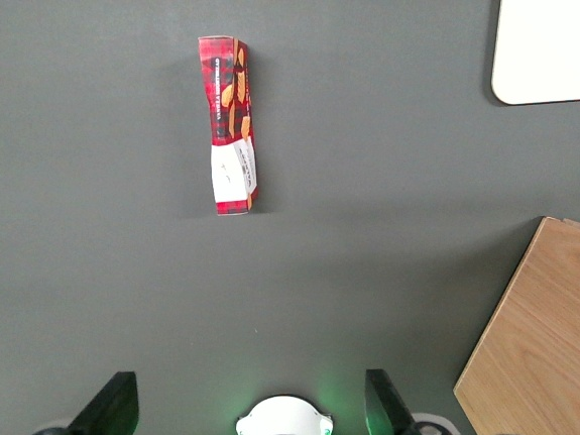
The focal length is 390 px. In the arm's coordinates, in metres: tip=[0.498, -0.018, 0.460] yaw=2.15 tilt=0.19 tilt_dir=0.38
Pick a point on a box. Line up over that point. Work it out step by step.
Box: pixel (224, 55)
Where the gripper would land: (278, 177)
Offset right in the image ≈ -0.059 m
Offset up in the image ≈ 0.159 m
Image right, in the arm's axes = (cos(yaw), sin(yaw)) = (cos(2.15), sin(2.15)) = (-0.547, 0.837)
Image up, in the arm's axes = (-sin(yaw), cos(yaw)) = (-0.837, -0.547)
Move = offset right · image right + offset up · image up = -0.059 · (-0.547, 0.837) + 0.159 · (-0.837, -0.547) = (-0.101, -0.136) m
Goal = tip + move = (0.498, -0.018) + (-0.101, -0.136) = (0.397, -0.154) m
Length of the move = √((-0.101)² + (-0.136)²) = 0.169 m
Lined up to begin with (within 0.02 m)? 0.169 ≥ 0.02, so no
